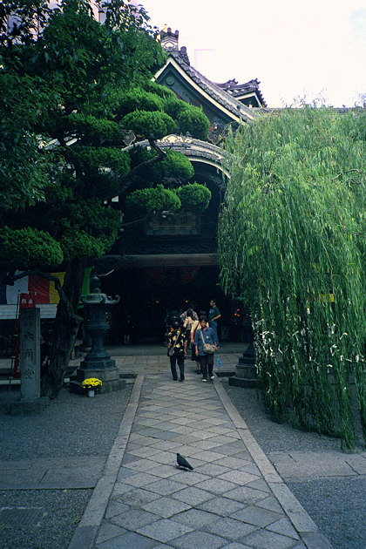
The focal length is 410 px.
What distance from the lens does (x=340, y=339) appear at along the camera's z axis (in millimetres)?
5914

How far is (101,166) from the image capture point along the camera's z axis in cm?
870

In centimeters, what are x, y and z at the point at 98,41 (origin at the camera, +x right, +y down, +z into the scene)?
(-115, -319, 555)

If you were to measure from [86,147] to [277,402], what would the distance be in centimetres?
628

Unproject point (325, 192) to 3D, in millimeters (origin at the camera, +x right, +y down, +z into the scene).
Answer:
(2260, -1306, 6438)

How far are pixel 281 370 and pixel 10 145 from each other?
525 centimetres

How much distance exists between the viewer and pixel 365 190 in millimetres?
7207

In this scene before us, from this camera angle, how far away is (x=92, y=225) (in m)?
8.71

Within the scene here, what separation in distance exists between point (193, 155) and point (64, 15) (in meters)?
9.03

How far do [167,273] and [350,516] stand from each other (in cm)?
1448

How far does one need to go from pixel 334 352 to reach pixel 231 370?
5751 millimetres

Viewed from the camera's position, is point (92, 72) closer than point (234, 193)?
Yes

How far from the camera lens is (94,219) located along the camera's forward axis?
8.64 metres

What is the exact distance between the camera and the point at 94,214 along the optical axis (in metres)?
8.62

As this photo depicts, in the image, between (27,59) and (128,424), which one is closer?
(27,59)

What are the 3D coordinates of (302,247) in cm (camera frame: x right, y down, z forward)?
(186, -43, 630)

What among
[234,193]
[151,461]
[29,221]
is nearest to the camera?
[151,461]

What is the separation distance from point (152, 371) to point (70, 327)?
11.7 ft

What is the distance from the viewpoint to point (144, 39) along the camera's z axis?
21.0 feet

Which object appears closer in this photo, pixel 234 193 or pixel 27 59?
pixel 27 59

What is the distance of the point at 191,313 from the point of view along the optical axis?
12672 mm

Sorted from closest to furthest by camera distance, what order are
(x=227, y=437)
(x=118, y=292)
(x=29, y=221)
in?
1. (x=227, y=437)
2. (x=29, y=221)
3. (x=118, y=292)

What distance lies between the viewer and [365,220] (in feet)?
22.0
